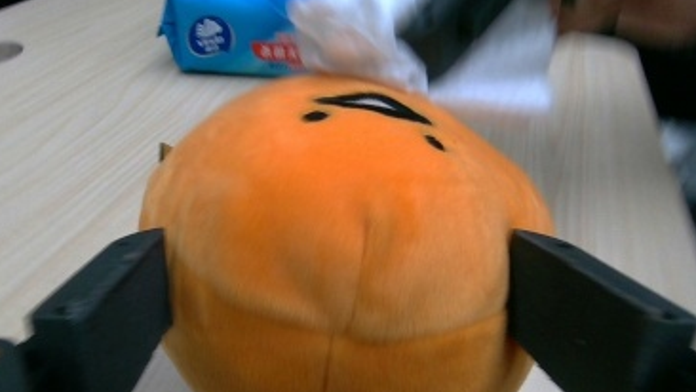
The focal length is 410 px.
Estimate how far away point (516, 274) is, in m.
0.09
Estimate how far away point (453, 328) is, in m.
0.08
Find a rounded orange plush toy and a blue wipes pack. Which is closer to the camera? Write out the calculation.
Rounded orange plush toy: pixel (339, 208), depth ≈ 8.6 cm
Blue wipes pack: pixel (229, 33), depth ≈ 29.9 cm
Compare the depths: 8.6 < 29.9
Closer: rounded orange plush toy
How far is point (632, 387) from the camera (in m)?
0.06
